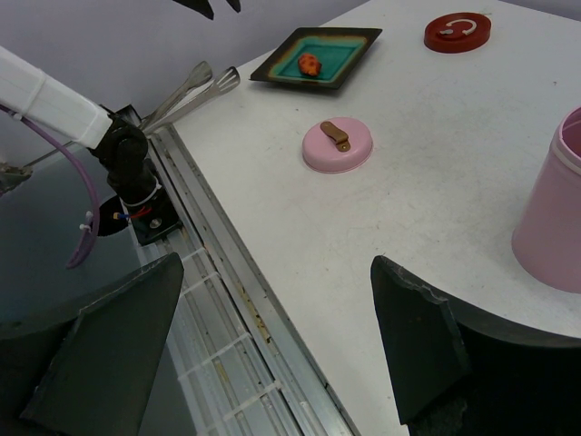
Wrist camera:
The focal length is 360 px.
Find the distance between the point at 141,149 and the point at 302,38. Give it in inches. 18.7
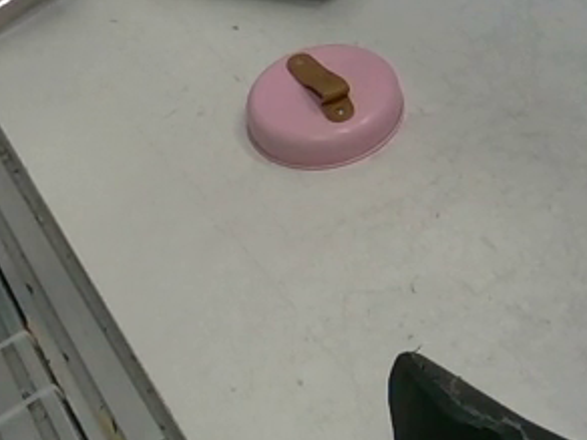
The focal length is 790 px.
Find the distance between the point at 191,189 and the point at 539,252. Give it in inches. 9.0
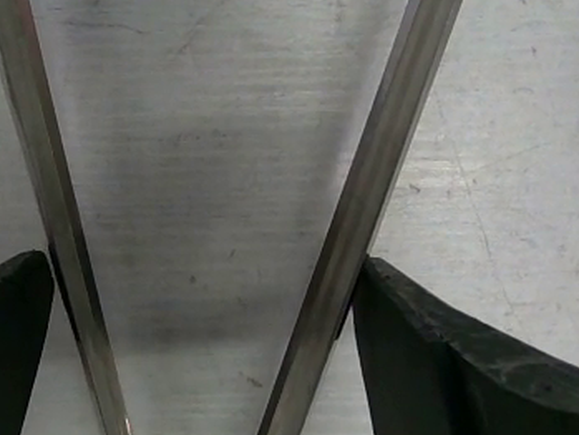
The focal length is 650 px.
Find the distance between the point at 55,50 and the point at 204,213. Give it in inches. 1.9
